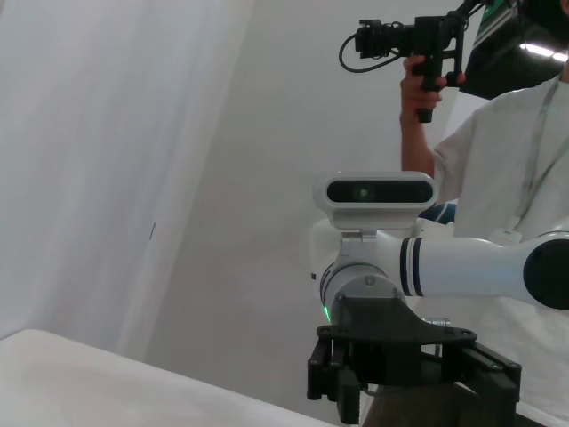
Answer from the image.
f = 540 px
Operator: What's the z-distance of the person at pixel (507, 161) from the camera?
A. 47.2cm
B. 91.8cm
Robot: B
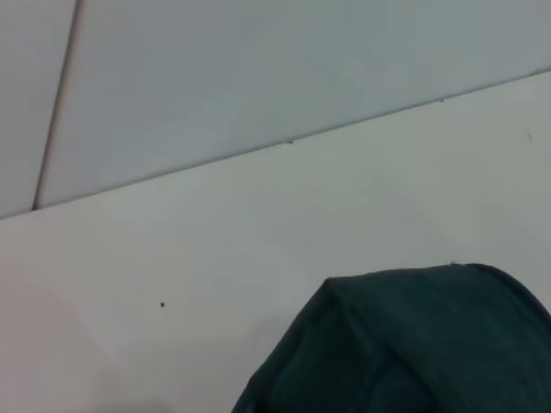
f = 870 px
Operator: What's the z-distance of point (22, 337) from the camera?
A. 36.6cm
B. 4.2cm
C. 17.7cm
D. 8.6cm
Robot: A
